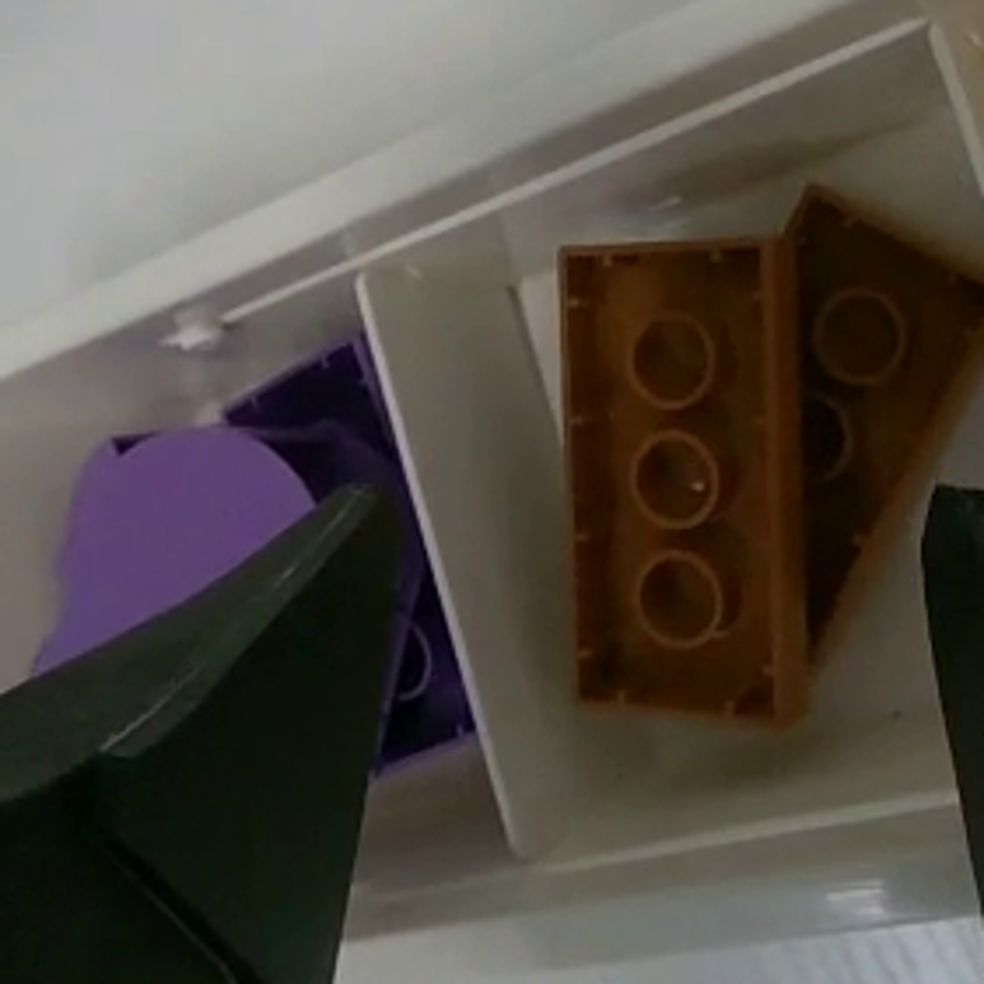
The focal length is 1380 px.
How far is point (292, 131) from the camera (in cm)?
24.9
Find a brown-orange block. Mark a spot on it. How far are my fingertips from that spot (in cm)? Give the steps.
Where the fingertips would meet: pixel (657, 515), depth ≈ 14.9 cm
Brown-orange block: pixel (677, 330), depth ≈ 18.7 cm
Ahead = object depth - fingertip depth = 18.7 - 14.9 = 3.8 cm
Right of the fingertips ≈ 0.2 cm
Down from the fingertips ≈ -1.9 cm
Straight-line distance = √(ahead² + right² + down²) = √(3.8² + 0.2² + (-1.9)²) = 4.3 cm
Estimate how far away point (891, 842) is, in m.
0.148
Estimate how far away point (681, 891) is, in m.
0.153
